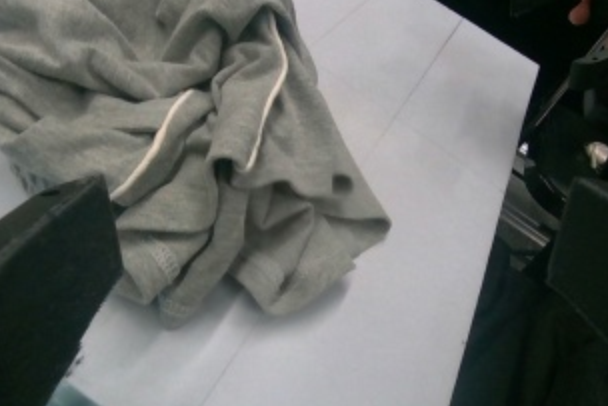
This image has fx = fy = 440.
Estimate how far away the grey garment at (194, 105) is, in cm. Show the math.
True size: about 13.2 cm
Edge pixels: (55, 183), (303, 45)
Size in pixels = sqrt((303 - 55)^2 + (183 - 45)^2) = 284 px
Depth = focal length * true size / size in pixels = 440 * 13.2 / 284 = 20.5 cm
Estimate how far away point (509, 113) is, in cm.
42.3
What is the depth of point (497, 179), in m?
0.358
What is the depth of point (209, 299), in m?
0.212
